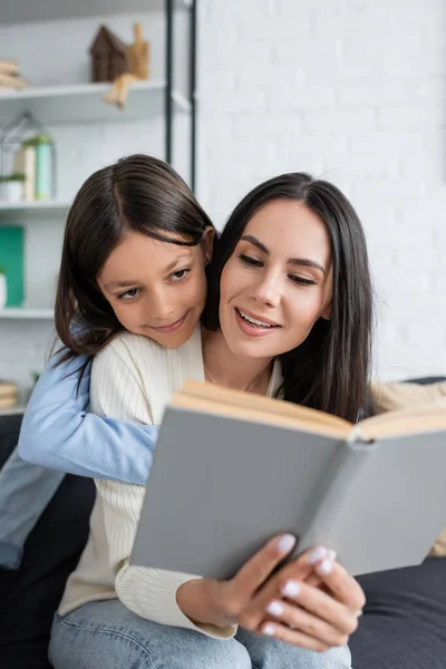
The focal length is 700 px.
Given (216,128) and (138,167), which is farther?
(216,128)

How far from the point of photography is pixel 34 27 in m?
2.78

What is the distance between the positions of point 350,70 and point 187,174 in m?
0.70

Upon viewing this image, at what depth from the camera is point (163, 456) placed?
637 mm

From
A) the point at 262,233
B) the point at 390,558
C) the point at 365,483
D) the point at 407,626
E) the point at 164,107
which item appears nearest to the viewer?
the point at 365,483

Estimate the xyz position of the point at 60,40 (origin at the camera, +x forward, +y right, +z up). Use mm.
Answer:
(2750, -636, 1152)

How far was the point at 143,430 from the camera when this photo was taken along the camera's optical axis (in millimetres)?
1023

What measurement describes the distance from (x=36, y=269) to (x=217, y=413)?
241 cm

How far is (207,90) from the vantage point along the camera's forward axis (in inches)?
104

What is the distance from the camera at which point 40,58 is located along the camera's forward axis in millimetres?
2777

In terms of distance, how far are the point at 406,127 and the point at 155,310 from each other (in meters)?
1.75

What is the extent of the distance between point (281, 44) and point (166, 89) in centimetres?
51

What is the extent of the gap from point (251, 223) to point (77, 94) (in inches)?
64.4

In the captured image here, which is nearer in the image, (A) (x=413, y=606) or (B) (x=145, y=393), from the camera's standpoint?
(B) (x=145, y=393)

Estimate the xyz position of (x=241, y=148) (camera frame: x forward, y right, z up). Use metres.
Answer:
(2.62, 0.07, 0.69)

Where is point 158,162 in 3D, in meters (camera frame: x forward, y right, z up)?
(1.15, -0.11, 0.28)

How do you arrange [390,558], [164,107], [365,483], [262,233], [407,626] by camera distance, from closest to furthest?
[365,483], [390,558], [262,233], [407,626], [164,107]

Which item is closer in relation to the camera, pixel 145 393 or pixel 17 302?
pixel 145 393

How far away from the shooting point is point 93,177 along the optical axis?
3.74 ft

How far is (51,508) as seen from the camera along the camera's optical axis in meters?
1.41

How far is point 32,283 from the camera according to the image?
2.87 metres

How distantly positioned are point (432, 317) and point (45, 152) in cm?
154

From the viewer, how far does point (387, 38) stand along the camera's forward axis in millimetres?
2496
